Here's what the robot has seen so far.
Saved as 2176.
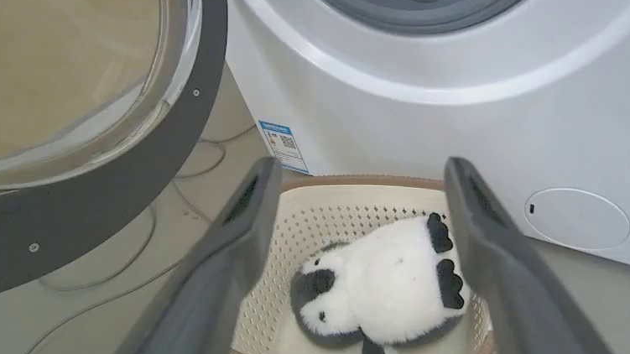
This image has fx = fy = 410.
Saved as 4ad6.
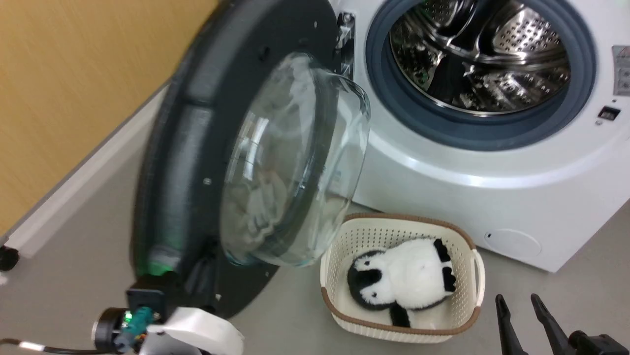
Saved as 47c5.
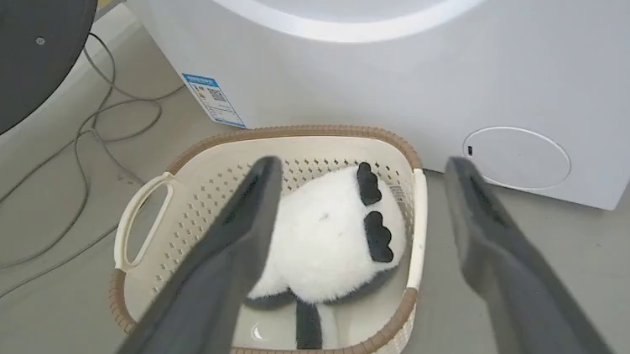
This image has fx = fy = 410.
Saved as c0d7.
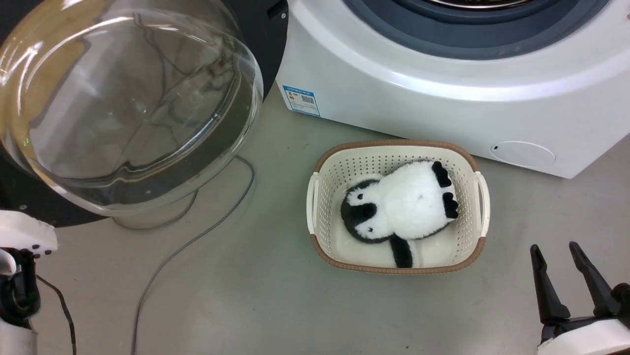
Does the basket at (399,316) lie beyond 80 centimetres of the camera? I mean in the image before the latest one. No
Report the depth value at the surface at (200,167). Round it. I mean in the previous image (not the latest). 51 centimetres
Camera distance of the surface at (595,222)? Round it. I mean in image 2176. 45 centimetres
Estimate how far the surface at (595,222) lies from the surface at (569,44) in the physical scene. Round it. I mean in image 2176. 22 centimetres
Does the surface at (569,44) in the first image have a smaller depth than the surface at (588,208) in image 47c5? Yes
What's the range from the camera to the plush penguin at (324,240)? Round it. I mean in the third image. 42 centimetres
